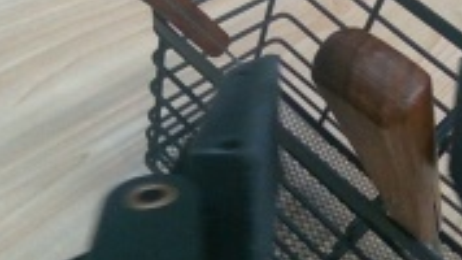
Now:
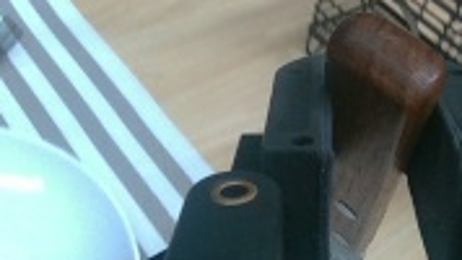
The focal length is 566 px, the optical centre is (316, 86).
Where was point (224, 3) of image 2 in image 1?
[24, 101]
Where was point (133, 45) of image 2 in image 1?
out of view
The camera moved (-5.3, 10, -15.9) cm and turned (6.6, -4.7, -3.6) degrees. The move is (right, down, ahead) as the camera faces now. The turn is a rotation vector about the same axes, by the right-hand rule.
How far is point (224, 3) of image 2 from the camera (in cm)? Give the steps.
Match in image 1: (24, 101)
Lens distortion: small
With the camera's turn undone = (24, 101) rotated by (-6.6, 4.7, 3.6) degrees = (76, 148)
Parallax in x = 76 − 224 = -148 px
Pixels from centre = 76 − 316 = -240 px
Depth = (focal length × move right − pixels from centre × move ahead) / parallax = (566 × (-5.3) − (-240) × (-15.9)) / (-148) = (-2999.8 − 3816) / (-148) = -6815.8 / (-148) = 46.1 cm
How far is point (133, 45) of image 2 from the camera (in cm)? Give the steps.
Match in image 1: out of view, so can't triangulate
Estimated depth ≈ 39.9 cm
